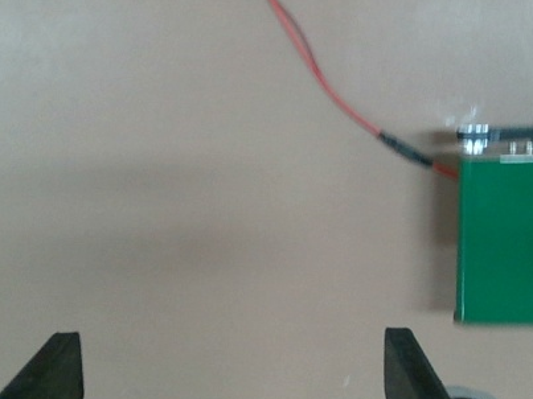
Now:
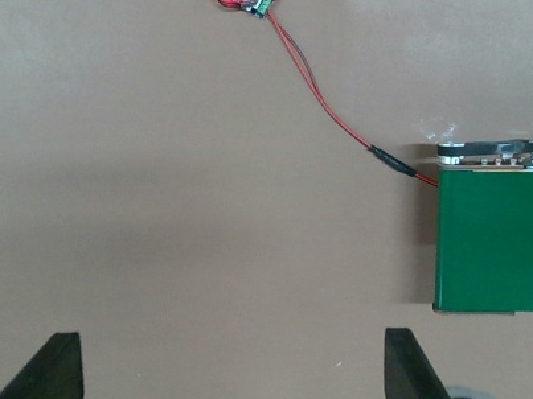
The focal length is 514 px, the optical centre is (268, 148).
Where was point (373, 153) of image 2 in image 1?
[383, 142]
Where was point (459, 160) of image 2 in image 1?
[483, 148]
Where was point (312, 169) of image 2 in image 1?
[313, 160]
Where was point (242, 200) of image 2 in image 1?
[235, 196]
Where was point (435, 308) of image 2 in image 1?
[457, 318]
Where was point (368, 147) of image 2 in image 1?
[377, 135]
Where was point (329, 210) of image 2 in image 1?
[334, 207]
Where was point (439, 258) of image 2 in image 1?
[461, 261]
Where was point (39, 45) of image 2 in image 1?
[6, 26]
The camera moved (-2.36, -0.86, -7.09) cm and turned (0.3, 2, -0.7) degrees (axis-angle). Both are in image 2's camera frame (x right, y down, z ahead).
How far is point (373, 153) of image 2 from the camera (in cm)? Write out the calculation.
In image 1: (383, 142)
Lens distortion: small
Without the rotation = (383, 142) rotated by (-0.3, -2, 0.7) degrees = (364, 146)
Shift in x = 364 - 373 = -9 px, too small to triangulate
Depth ≈ 58.4 cm
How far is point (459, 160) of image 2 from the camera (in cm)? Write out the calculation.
In image 1: (483, 148)
Lens distortion: small
Without the rotation = (483, 148) rotated by (-0.3, -2, 0.7) degrees = (462, 153)
Shift in y = 153 - 160 = -7 px, too small to triangulate
Depth ≈ 51.8 cm
